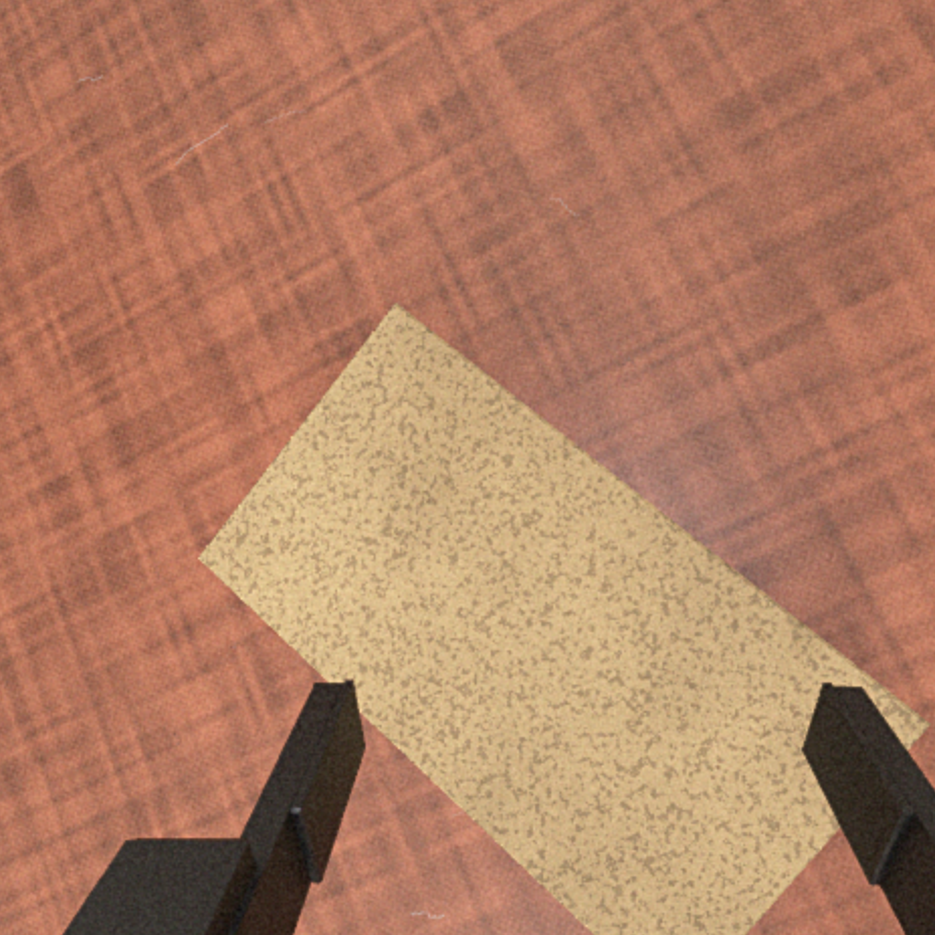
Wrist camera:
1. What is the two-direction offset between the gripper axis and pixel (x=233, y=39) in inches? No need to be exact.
Left: 4in; up: 5in
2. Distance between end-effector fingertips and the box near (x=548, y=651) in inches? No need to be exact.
1in
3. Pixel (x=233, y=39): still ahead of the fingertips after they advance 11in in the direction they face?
Nope
